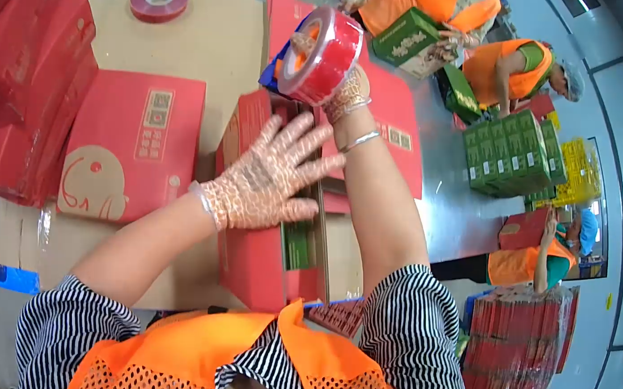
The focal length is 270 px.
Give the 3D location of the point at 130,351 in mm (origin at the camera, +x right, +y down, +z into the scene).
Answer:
(-159, 146, 178)

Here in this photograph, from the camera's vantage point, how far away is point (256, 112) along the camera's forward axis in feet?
1.215

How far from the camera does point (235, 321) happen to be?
10.54 inches

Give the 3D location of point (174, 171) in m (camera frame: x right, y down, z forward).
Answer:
(-0.252, -0.044, 0.462)

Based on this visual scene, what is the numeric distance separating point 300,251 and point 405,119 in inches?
19.83

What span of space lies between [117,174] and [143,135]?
0.092m

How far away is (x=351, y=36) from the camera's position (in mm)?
254

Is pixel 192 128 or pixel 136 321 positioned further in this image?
pixel 192 128

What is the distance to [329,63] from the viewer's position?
25.9 cm

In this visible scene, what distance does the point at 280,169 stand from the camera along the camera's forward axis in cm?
32.0

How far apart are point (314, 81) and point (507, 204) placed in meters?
1.913

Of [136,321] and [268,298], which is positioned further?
[268,298]

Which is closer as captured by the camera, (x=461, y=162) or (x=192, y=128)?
(x=192, y=128)

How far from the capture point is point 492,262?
1355mm

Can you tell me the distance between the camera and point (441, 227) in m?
0.997

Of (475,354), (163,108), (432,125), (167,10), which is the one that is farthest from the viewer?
(475,354)

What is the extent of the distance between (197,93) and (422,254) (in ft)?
1.656

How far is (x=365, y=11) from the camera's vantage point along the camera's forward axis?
956 mm

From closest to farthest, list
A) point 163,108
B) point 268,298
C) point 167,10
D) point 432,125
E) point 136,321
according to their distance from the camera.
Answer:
point 136,321 → point 268,298 → point 163,108 → point 167,10 → point 432,125

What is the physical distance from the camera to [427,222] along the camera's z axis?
0.954m

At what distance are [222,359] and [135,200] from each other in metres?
0.342

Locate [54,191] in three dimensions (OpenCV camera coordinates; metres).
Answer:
(-0.481, -0.007, 0.348)

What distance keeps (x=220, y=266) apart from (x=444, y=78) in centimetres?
132.9
